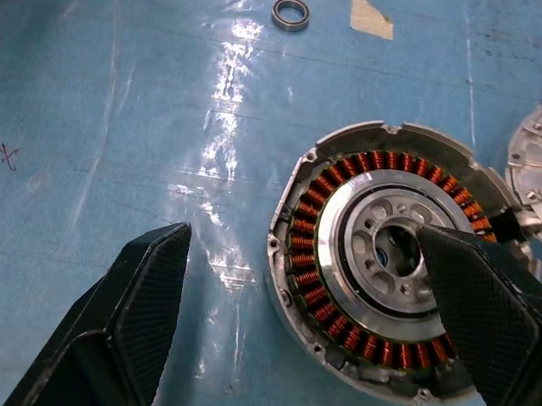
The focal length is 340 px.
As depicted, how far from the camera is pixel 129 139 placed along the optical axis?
0.14 meters

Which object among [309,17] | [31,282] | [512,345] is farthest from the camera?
[309,17]

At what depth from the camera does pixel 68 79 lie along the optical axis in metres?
0.15

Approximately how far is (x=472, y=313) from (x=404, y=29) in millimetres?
177

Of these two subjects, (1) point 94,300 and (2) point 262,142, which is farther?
(2) point 262,142

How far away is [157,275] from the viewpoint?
7.5 cm

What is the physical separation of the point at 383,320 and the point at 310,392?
0.04 metres

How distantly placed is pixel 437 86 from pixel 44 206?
0.20m

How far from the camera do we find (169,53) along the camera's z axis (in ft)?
0.53

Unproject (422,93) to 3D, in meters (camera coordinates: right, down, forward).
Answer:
(0.083, -0.060, 0.178)

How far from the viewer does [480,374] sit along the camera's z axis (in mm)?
71

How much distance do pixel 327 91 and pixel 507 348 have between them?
13.6 centimetres

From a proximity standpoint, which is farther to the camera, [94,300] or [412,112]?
[412,112]

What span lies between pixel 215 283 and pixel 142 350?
63 millimetres

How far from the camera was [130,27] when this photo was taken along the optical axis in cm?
16.4

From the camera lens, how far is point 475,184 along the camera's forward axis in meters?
0.13

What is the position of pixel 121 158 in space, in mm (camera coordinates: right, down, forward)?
(-62, -20, 142)

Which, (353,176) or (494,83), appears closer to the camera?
(353,176)

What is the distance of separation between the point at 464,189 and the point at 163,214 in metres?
0.12

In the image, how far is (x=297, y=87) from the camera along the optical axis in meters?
0.17

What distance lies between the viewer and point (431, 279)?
0.09 metres

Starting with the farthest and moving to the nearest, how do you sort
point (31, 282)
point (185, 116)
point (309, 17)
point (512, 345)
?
point (309, 17), point (185, 116), point (31, 282), point (512, 345)

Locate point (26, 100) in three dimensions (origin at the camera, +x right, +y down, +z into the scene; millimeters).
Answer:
(-106, -46, 145)
